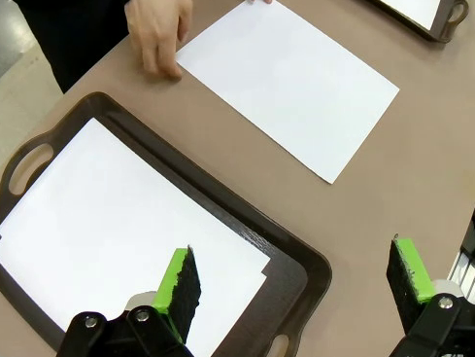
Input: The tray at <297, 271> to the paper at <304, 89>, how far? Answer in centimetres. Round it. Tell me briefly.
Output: About 26 centimeters apart.
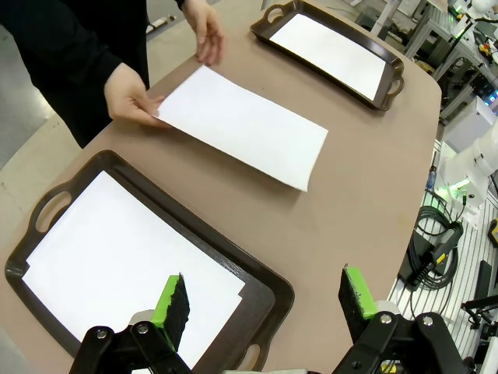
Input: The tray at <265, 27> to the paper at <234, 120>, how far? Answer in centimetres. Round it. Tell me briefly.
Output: About 33 centimeters apart.
